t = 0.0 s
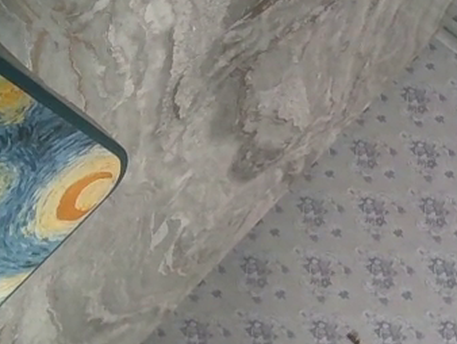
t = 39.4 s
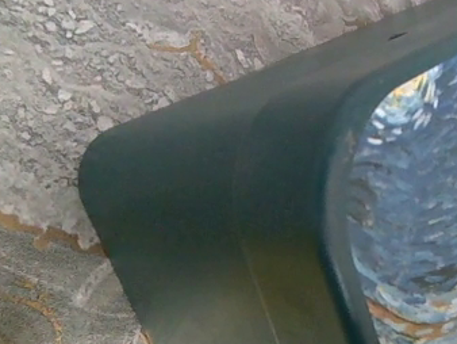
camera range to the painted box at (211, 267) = 3.0 inches.
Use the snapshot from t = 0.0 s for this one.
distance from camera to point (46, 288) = 15.1 inches.
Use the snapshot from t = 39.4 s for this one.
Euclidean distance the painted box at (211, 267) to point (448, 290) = 1.3 inches.
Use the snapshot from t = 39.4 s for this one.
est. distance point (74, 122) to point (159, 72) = 0.9 inches.
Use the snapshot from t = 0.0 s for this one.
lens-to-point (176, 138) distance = 14.8 inches.
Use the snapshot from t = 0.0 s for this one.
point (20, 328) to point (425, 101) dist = 24.6 inches.
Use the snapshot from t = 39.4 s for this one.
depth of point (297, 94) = 2.4 inches.
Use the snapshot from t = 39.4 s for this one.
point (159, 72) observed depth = 4.8 inches.
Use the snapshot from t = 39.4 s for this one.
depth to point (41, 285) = 4.3 inches.
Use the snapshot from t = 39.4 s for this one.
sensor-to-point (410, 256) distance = 2.3 inches.
